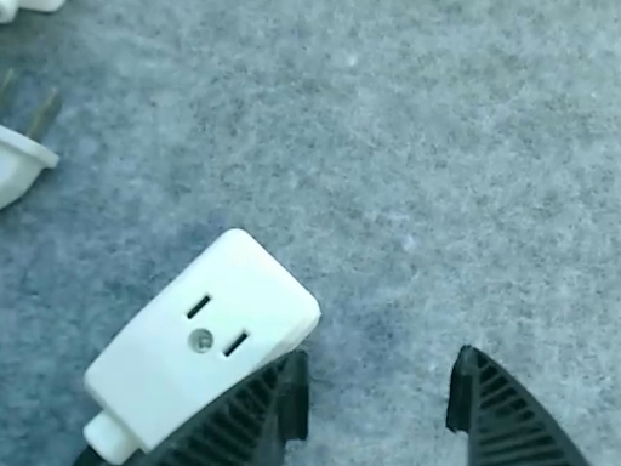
> In three-dimensional space, how far apart are the white outlet near 199,335 and the point at 9,391? Spell it out.
Two inches.
> Is the separation between the white outlet near 199,335 and the camera under 2 inches?
No.
> Estimate depth: the point at 402,357. Spell it out.
Six inches.
